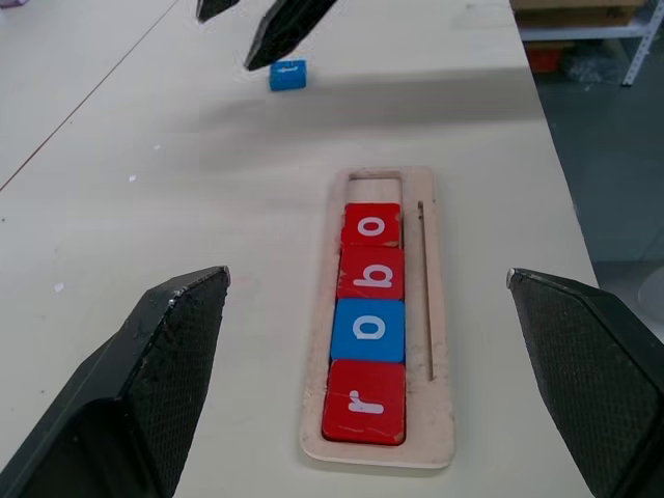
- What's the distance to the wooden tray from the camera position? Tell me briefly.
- Depth: 5.7 inches.
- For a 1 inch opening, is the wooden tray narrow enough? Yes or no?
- No
